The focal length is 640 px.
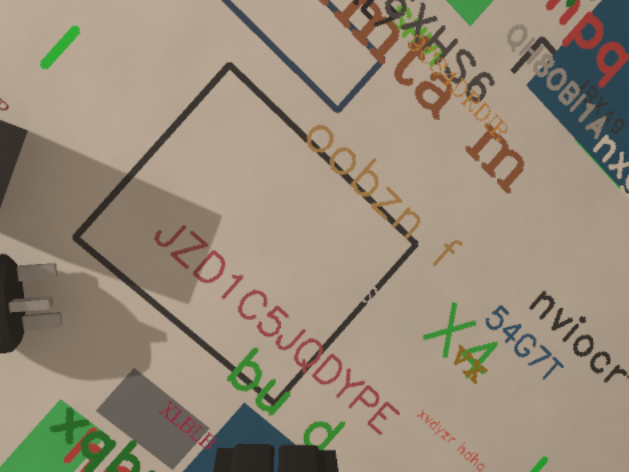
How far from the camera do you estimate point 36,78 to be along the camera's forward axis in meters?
0.273

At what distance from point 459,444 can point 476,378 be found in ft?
0.119

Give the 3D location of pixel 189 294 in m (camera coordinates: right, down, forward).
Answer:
(-0.058, 0.027, 0.295)

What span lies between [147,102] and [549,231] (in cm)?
20.8

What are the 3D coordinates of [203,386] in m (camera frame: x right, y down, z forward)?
(-0.053, 0.072, 0.300)

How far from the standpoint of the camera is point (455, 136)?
1.036 ft

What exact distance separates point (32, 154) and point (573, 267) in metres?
0.269

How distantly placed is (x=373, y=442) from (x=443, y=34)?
202 mm

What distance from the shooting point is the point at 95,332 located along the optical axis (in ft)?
0.941

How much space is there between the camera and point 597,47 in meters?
0.328

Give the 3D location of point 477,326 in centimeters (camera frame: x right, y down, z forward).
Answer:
(8.3, 4.6, 32.7)

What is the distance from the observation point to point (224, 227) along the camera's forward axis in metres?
0.295

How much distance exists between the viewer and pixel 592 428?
0.347 meters

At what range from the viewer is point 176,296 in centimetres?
29.3

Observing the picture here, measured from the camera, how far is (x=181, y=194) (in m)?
0.290

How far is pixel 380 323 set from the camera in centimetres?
31.6
